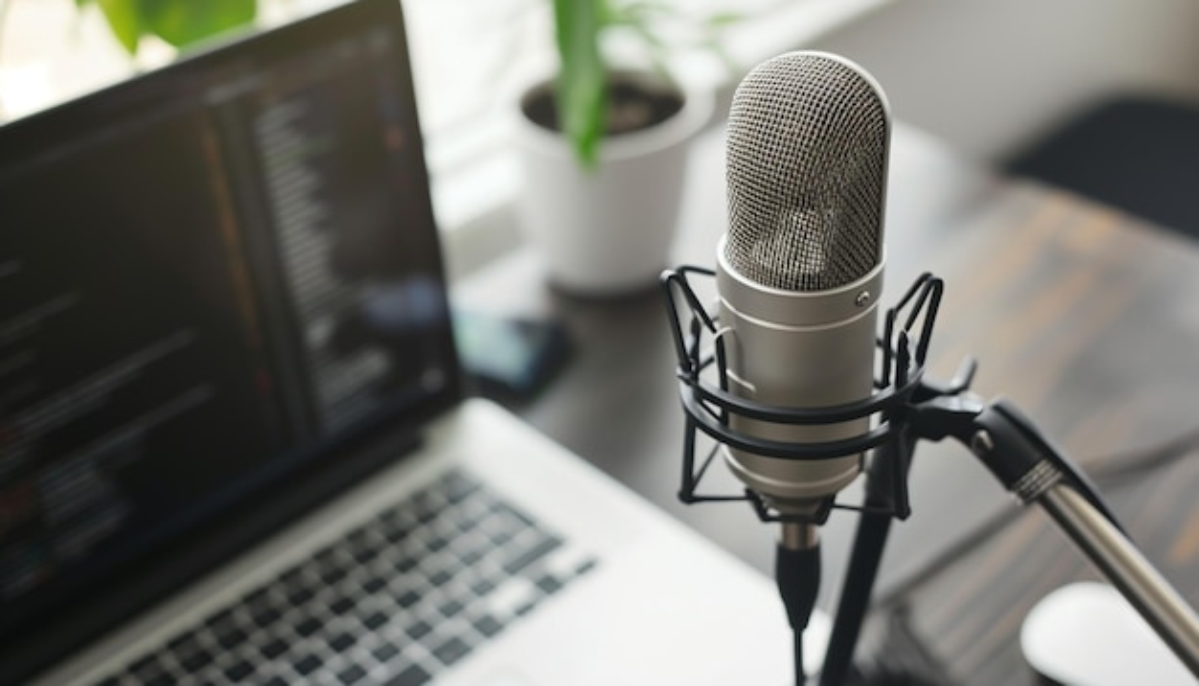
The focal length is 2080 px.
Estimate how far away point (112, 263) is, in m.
1.064
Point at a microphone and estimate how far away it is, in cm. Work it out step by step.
Position in the image: (801, 263)
Endpoints: (793, 547), (809, 52)
Size in the image = √((809 − 793)² + (547 − 52)²) = 495 px
Actual size ≈ 18.5 cm
Depth = focal length × actual size ÷ size in the image = 2080 × 18.5 ÷ 495 = 77.7 cm
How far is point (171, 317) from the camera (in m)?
1.099
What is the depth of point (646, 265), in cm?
138.6
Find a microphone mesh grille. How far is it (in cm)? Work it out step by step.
Position in the image: (807, 173)
Endpoints: (803, 290), (811, 54)
Size in the image = √((811 − 803)² + (290 − 54)²) = 236 px
Actual size ≈ 8.7 cm
Depth = focal length × actual size ÷ size in the image = 2080 × 8.7 ÷ 236 = 76.7 cm
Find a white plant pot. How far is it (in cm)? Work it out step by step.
Position in the image: (608, 202)
Endpoints: (544, 263), (711, 100)
Size in the image = √((711 − 544)² + (263 − 100)²) = 233 px
Actual size ≈ 15.1 cm
Depth = focal length × actual size ÷ size in the image = 2080 × 15.1 ÷ 233 = 134.8 cm
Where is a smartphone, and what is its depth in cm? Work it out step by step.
Position in the image: (510, 351)
Endpoints: (454, 340), (565, 361)
Size in the image = √((565 − 454)² + (361 − 340)²) = 113 px
Actual size ≈ 7.3 cm
Depth = focal length × actual size ÷ size in the image = 2080 × 7.3 ÷ 113 = 134.4 cm
